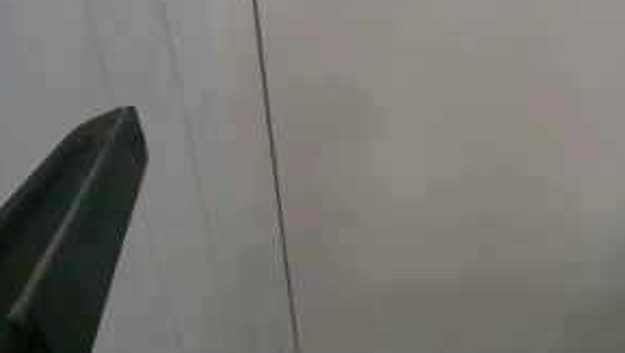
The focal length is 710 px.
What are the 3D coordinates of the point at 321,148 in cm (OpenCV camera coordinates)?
(0.9, -2.5, 61.5)

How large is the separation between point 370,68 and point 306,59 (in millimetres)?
52

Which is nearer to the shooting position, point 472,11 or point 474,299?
point 472,11

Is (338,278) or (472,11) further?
(338,278)

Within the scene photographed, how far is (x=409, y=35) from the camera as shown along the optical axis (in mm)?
542

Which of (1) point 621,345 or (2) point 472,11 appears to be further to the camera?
(1) point 621,345

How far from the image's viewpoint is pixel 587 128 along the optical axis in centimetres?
58.9

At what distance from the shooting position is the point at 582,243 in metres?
0.676

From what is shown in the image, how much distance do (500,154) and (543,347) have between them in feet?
0.946

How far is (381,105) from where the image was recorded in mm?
585

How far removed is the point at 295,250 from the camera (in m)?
0.699

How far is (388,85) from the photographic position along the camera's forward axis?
0.572 meters

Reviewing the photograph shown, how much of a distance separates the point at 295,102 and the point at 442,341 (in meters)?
0.352

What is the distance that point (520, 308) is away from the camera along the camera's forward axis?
0.742m

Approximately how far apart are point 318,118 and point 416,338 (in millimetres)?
316

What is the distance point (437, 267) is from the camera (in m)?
0.708

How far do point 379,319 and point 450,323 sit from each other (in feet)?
0.255

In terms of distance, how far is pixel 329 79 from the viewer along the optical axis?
57.1 cm

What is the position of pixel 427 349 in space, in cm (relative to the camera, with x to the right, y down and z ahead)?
(13.0, 19.5, 79.6)

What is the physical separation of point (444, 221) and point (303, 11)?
0.252 metres

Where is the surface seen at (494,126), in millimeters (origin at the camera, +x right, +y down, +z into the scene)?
(155, -42, 594)
